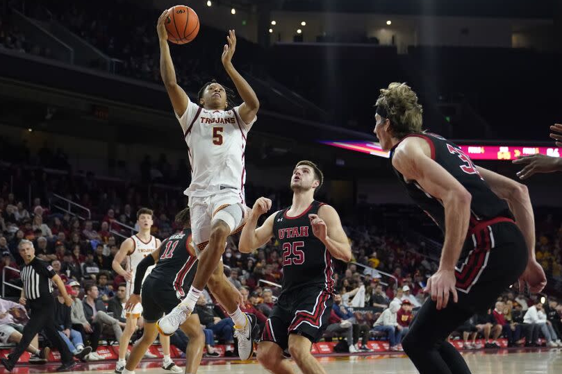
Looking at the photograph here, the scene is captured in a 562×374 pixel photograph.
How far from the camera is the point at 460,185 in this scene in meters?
3.82

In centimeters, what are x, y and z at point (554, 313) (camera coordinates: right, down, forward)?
(792, 367, 2141)

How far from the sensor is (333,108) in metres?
30.1

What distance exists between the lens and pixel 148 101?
21982mm

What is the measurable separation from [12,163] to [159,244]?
39.0 feet

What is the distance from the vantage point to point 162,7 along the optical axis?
96.6 ft

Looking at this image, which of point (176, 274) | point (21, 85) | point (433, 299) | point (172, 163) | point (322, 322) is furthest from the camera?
point (172, 163)

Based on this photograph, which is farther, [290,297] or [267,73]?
[267,73]

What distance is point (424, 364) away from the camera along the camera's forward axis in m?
4.01

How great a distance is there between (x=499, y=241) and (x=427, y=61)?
29.8m

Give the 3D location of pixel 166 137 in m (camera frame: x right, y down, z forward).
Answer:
(-4.21, -1.81, 27.03)

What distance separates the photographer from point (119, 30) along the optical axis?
24818mm

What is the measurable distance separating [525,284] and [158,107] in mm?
18795

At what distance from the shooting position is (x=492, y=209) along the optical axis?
402 centimetres

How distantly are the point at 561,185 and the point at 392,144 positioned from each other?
30516 mm

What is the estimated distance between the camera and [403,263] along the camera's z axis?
83.9ft

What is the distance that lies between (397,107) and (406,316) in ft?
43.9

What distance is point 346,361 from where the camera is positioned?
44.1 feet

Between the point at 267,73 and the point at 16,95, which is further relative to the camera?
the point at 267,73

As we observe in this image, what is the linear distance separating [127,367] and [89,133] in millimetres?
18155

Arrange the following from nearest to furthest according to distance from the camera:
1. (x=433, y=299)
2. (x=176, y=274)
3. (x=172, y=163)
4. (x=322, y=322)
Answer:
(x=433, y=299) < (x=322, y=322) < (x=176, y=274) < (x=172, y=163)

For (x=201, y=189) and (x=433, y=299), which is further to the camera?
(x=201, y=189)

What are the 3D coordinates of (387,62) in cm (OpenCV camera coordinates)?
(467, -549, 3239)
